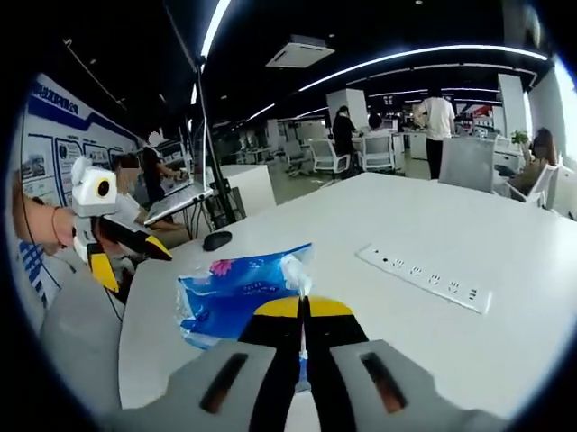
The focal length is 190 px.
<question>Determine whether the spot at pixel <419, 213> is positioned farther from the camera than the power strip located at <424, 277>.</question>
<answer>Yes</answer>
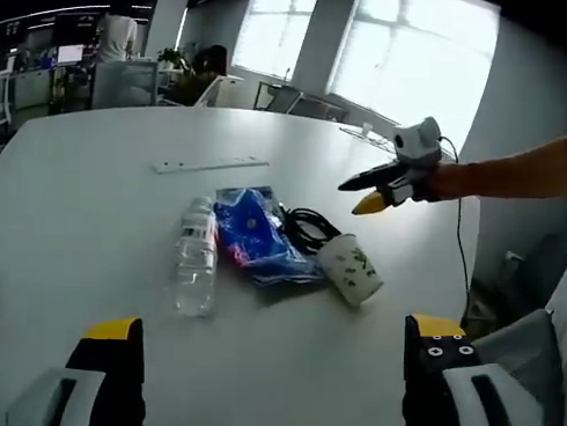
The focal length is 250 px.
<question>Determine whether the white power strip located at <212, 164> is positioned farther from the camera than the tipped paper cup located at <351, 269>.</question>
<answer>Yes</answer>
